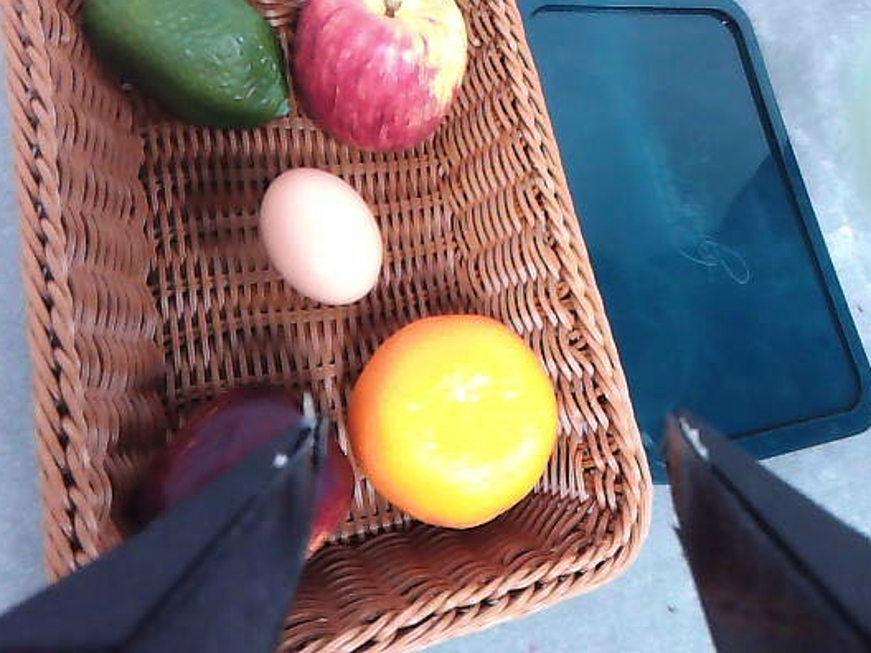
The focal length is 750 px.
Query: How far should the jaws open to grab the egg in centimeters? Tell me briefly.
Result: Something like 6 centimetres.
Query: Estimate how far the egg seen at column 320, row 236 lies from the orange seen at column 451, row 419 in the physical scene. (Unit: centimeters) Answer in a sentence.
Result: It's about 9 centimetres.
Query: i need the depth for the basket
(Unit: centimeters) Answer in a sentence.
Result: I'd estimate 24 centimetres.
